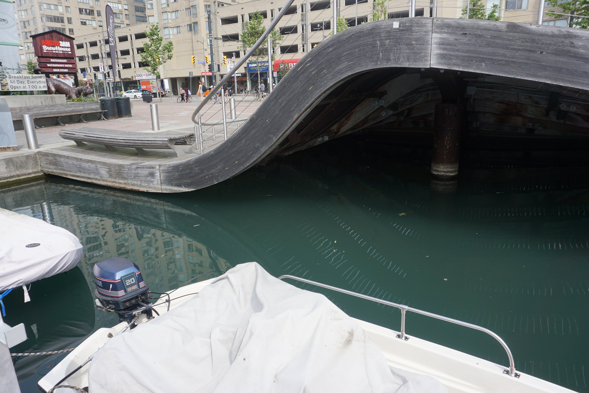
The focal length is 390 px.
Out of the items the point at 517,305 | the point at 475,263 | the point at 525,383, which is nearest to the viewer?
the point at 525,383

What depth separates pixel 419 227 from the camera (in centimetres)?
747

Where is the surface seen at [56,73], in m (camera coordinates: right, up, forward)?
(-13.42, 6.94, 22.23)

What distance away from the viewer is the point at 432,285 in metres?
5.32

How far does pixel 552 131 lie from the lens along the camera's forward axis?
1254 cm

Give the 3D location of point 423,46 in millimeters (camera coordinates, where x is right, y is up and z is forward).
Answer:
(1837, 2141, 5625)

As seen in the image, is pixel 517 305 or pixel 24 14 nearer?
pixel 517 305

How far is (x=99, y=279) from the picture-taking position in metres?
3.80

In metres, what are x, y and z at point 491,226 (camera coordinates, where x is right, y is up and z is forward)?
(3.71, -0.56, 7.43)

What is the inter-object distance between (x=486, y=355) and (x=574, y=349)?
36.8 inches

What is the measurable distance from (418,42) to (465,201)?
179 inches

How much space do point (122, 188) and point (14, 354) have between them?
21.1 feet

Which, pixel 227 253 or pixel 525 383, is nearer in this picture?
pixel 525 383

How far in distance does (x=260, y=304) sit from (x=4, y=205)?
9002 mm

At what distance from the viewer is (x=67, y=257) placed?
5238mm

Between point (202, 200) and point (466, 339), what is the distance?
263 inches

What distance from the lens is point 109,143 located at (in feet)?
33.0

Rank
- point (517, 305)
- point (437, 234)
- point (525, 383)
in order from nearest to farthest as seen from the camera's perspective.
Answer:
point (525, 383) → point (517, 305) → point (437, 234)

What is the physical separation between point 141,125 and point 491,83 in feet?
40.8

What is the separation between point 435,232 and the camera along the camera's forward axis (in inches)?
284

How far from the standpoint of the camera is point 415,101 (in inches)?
479

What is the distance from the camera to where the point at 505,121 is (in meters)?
12.3

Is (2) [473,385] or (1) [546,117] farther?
(1) [546,117]
